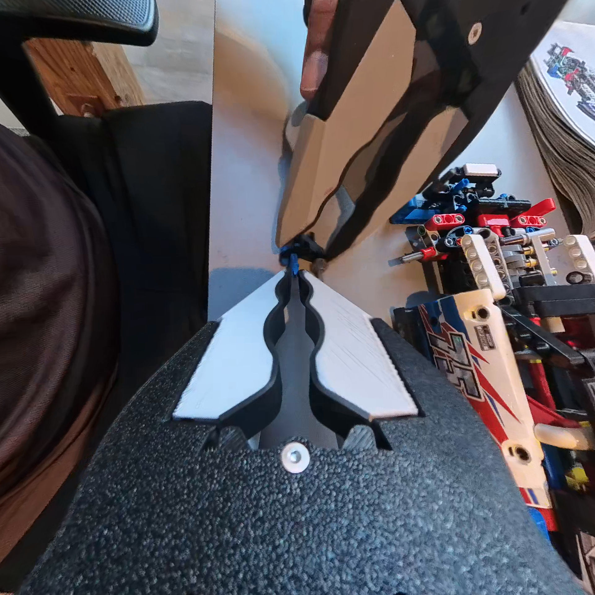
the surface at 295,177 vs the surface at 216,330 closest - The surface at 216,330.
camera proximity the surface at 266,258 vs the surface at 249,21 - The surface at 266,258.
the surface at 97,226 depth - 0.226 meters.
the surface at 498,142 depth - 0.222 meters.
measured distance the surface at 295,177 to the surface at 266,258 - 0.062 meters.
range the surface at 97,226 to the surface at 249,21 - 0.221 meters.
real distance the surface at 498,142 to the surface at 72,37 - 0.394 meters.
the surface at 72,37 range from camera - 0.225 meters.
